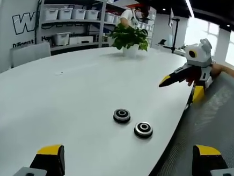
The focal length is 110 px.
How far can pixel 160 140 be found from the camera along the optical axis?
0.231 metres

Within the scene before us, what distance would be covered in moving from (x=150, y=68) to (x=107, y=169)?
0.669 meters

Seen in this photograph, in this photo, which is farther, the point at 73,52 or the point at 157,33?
the point at 157,33

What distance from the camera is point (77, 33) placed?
259.2 centimetres

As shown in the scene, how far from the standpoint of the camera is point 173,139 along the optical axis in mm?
255

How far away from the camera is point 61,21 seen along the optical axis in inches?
68.51

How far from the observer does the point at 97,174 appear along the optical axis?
0.518 feet

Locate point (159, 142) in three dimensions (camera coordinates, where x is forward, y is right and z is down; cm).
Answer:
(22.4, 9.3, 12.4)

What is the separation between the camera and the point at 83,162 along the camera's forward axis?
7.02 inches

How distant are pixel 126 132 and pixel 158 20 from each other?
19.224 feet

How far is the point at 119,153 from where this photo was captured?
202 millimetres

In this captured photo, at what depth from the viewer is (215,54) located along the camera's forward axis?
11.583ft

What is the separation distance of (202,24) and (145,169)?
19.540 ft

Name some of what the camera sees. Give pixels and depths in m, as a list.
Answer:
- potted plant (129,40): 0.914 m

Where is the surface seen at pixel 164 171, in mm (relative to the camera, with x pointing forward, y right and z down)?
(164, 88, 163)

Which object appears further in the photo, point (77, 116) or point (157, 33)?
point (157, 33)

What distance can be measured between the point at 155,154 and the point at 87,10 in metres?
2.650

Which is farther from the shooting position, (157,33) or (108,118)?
(157,33)
